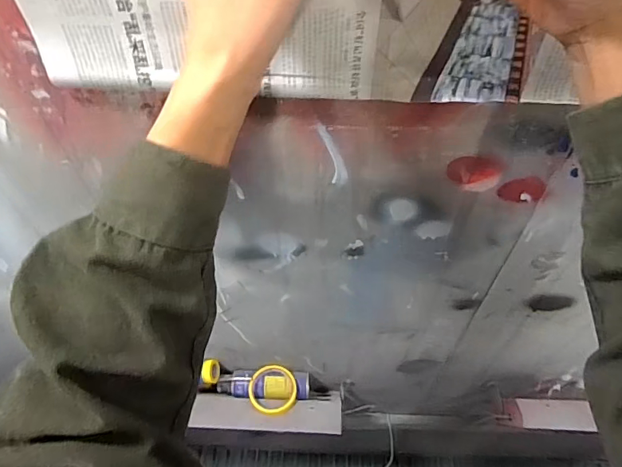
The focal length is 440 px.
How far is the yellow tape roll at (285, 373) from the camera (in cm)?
85.1
